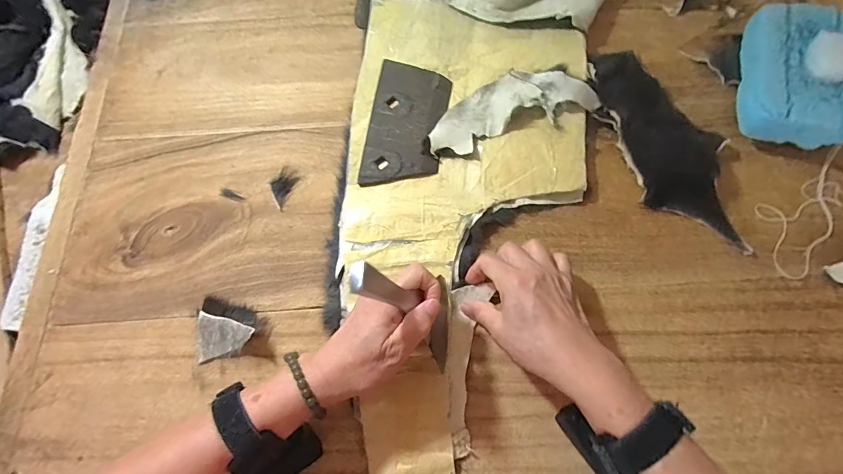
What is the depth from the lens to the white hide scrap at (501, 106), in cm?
45.0
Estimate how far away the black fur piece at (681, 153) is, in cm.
43.4
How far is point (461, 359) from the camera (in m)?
0.370
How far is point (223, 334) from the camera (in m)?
0.384
